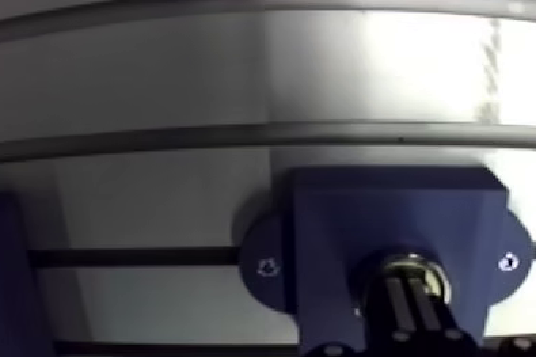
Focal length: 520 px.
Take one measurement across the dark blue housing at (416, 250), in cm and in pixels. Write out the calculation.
Real size ~ 11.7 cm
Edge pixels: (239, 264), (531, 242)
Apparent size = sqrt((531 - 239)**2 + (264 - 242)**2) = 293 px
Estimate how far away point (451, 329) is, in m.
0.14
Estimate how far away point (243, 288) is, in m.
0.22
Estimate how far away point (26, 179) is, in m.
0.19
